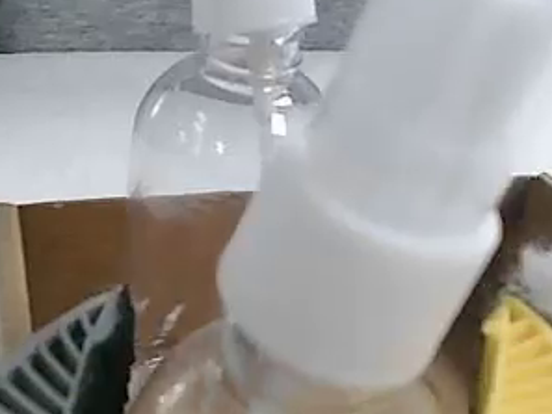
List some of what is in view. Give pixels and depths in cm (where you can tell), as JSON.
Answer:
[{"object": "capped bottle", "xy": [350, 284]}, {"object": "box wall", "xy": [54, 249], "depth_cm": 20.3}]

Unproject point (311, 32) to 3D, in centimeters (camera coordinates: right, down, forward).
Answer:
(1.7, -8.4, 40.2)

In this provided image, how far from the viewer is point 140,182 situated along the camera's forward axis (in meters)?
0.173

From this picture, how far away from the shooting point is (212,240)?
0.562 feet

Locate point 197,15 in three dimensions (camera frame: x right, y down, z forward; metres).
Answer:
(-0.014, -0.036, 0.154)

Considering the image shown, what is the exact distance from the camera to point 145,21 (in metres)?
0.367

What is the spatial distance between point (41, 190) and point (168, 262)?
0.121 metres

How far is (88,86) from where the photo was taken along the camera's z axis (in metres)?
0.349

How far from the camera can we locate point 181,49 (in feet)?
1.259

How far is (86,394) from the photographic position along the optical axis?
0.099m

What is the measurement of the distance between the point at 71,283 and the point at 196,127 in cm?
7.0

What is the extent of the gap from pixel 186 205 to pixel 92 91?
193mm

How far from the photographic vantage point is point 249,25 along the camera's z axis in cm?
14.9

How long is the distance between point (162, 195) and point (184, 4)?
0.718ft

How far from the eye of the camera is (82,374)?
0.327 feet

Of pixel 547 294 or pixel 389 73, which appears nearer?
pixel 389 73
